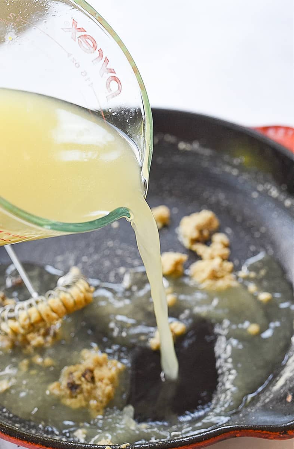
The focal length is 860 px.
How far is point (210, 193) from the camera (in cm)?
64.6
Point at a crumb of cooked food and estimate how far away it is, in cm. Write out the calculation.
Pixel: (88, 381)
Edges: (60, 399), (121, 363)
Size in the image = sqrt((121 - 60)**2 + (399 - 363)**2) = 71 px
Actual size ~ 4.2 cm
Distance from the camera = focal length * actual size / size in the image = 860 * 4.2 / 71 = 50.9 cm
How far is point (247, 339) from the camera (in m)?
0.55
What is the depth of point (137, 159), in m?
0.49
